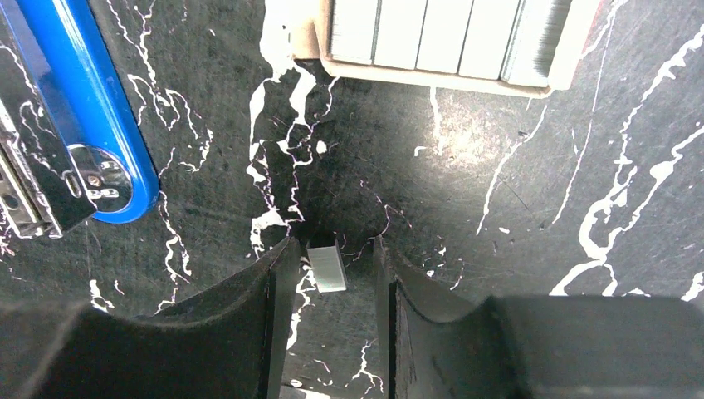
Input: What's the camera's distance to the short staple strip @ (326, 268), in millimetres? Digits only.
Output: 151
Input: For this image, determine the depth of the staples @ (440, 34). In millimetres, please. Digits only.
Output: 106
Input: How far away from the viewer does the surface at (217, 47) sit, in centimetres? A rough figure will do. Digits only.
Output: 12
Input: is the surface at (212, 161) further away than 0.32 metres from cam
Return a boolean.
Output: false
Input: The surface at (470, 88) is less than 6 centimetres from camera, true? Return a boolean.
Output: false
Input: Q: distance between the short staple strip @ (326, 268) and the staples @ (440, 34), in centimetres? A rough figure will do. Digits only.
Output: 10
